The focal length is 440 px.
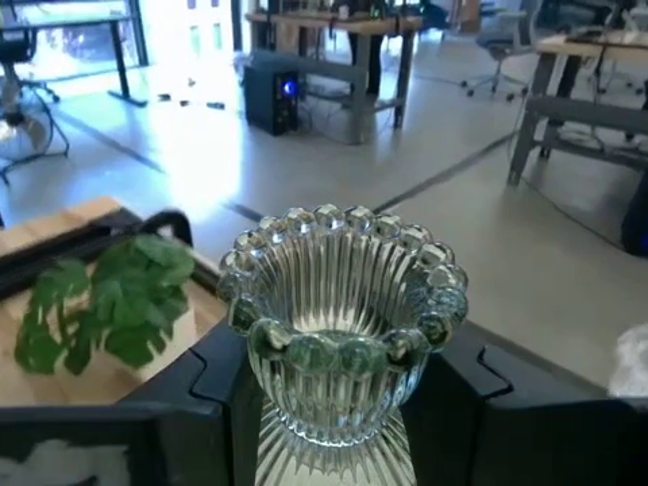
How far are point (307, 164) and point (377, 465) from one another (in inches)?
117.26

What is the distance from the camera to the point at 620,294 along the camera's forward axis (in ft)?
6.373

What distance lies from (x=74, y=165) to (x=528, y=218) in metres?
2.879

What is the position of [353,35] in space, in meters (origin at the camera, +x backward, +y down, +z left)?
(-3.200, -1.513, -0.207)

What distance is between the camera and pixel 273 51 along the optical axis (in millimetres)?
3528

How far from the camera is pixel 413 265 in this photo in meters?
0.084

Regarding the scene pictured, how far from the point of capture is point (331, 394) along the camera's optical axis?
0.073m

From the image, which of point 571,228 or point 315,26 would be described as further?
point 315,26

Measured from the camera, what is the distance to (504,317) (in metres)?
1.788

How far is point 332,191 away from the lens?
8.798ft

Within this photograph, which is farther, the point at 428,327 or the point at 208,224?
the point at 208,224

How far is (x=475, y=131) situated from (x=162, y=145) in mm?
2475

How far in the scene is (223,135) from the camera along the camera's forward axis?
341.4cm

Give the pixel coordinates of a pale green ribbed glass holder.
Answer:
[336, 324]

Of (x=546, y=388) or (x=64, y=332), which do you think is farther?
(x=64, y=332)

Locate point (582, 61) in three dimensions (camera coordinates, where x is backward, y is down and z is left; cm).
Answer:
(-259.1, -103.8, -147.1)

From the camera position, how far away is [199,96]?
418.6 centimetres

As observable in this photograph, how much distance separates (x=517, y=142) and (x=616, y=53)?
2.127 ft
